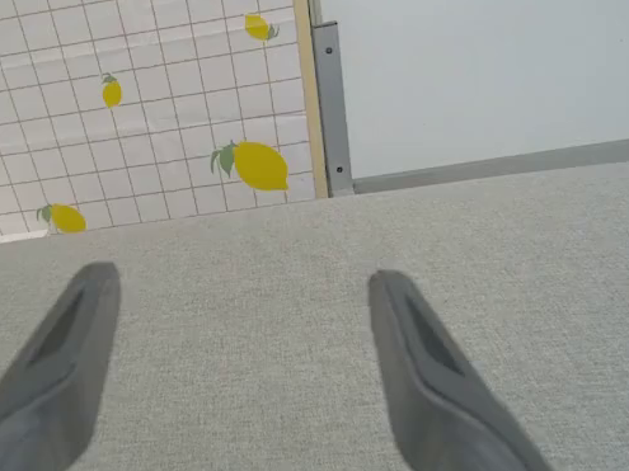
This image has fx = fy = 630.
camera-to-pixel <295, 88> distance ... 94 cm.
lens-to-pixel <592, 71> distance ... 113 cm.
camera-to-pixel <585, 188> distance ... 46 cm.
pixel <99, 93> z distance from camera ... 92 cm.
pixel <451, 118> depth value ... 115 cm.
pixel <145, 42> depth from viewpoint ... 89 cm.
